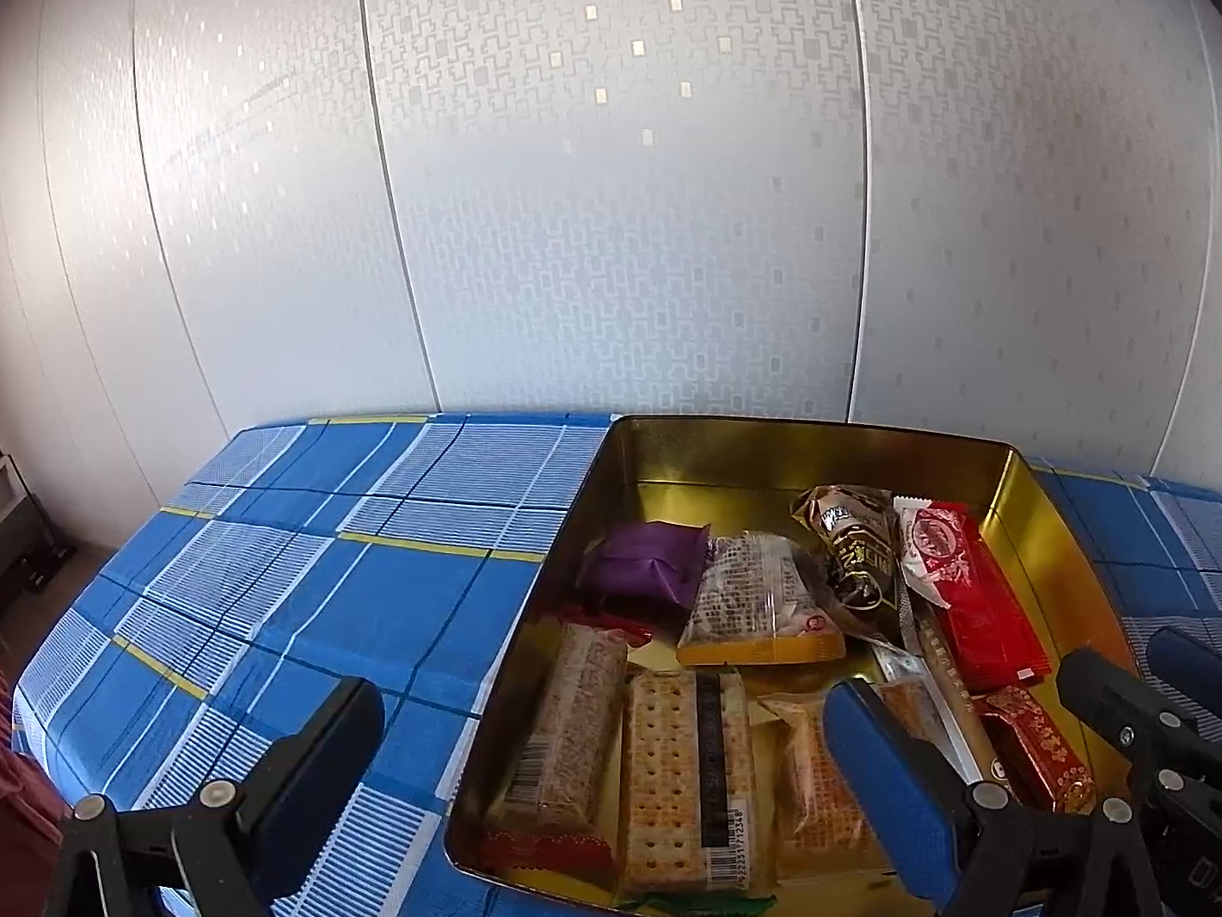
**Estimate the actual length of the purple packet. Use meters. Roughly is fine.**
approx. 0.06 m

